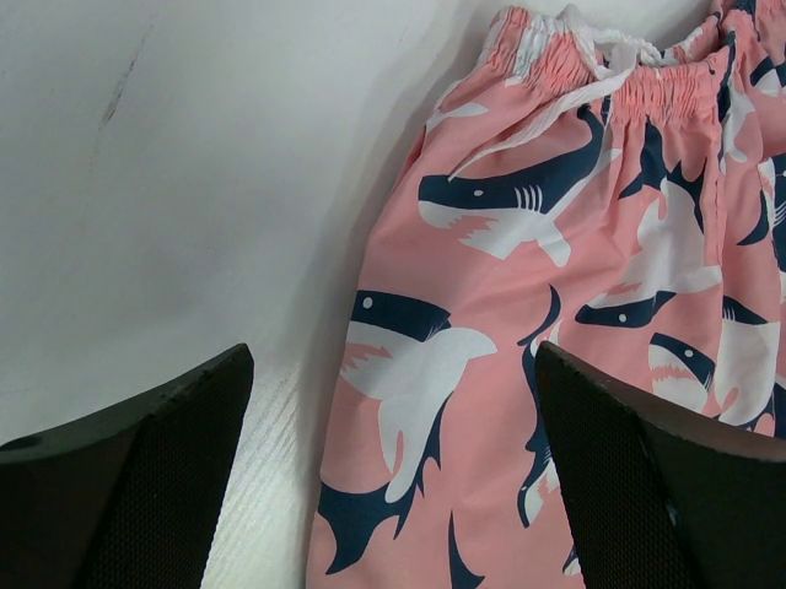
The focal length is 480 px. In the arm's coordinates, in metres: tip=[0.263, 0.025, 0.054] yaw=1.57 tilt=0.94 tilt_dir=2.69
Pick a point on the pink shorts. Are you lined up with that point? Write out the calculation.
Pink shorts: pixel (618, 236)
Spot straight below the gripper: (382, 347)
Offset right in the image ≈ 0.140 m
Offset up in the image ≈ 0.039 m
Image right, in the arm's axes = (cos(yaw), sin(yaw)) = (cos(1.57), sin(1.57)) = (0.001, 1.000)
Image up, in the arm's axes = (-sin(yaw), cos(yaw)) = (-1.000, 0.001)
Move = offset right × image right + offset up × image up = 0.140 × (0.001, 1.000) + 0.039 × (-1.000, 0.001) = (-0.039, 0.140) m
Goal = tip + move = (0.263, 0.025) + (-0.039, 0.140) = (0.224, 0.165) m
Length of the move = √((-0.039)² + 0.140²) = 0.145 m
Lined up (within 0.02 m)? 0.145 ≥ 0.02, so no
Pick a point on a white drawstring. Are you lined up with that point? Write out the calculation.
White drawstring: pixel (629, 49)
Spot straight below the gripper: (382, 347)
Offset right in the image ≈ 0.129 m
Offset up in the image ≈ 0.123 m
Image right, in the arm's axes = (cos(yaw), sin(yaw)) = (cos(1.57), sin(1.57)) = (0.001, 1.000)
Image up, in the arm's axes = (-sin(yaw), cos(yaw)) = (-1.000, 0.001)
Move = offset right × image right + offset up × image up = 0.129 × (0.001, 1.000) + 0.123 × (-1.000, 0.001) = (-0.123, 0.129) m
Goal = tip + move = (0.263, 0.025) + (-0.123, 0.129) = (0.140, 0.154) m
Length of the move = √((-0.123)² + 0.129²) = 0.178 m
Lined up (within 0.02 m)? 0.178 ≥ 0.02, so no
